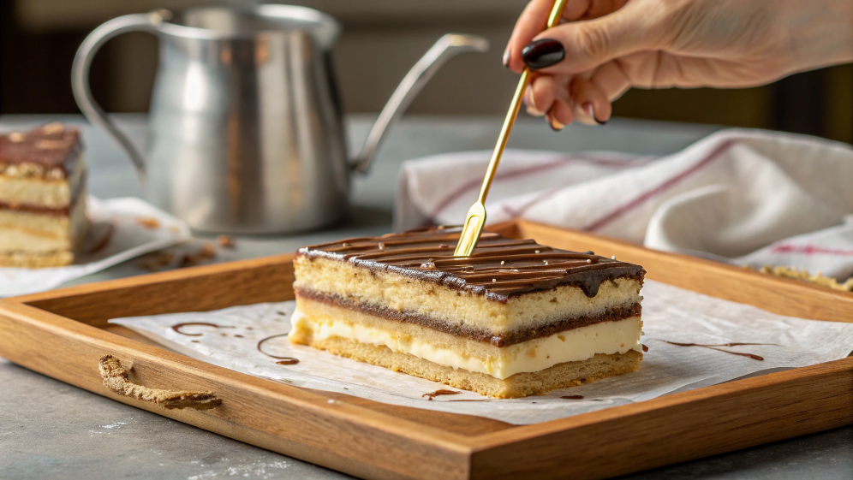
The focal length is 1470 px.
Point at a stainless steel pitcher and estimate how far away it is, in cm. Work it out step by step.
Location: (249, 115)
Edge pixels: (78, 104), (482, 50)
Size in pixels = √((482 − 78)² + (104 − 50)²) = 408 px
True size ≈ 19.6 cm
Distance = focal length × true size / size in pixels = 1470 × 19.6 / 408 = 70.6 cm
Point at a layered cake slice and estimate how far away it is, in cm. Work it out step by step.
Location: (472, 311)
Edge pixels: (297, 293), (641, 327)
Size in pixels = √((641 − 297)² + (327 − 293)²) = 346 px
True size ≈ 11.7 cm
Distance = focal length × true size / size in pixels = 1470 × 11.7 / 346 = 49.7 cm
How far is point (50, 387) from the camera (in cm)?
49.8
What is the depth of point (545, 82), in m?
0.624
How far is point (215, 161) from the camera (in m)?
0.698
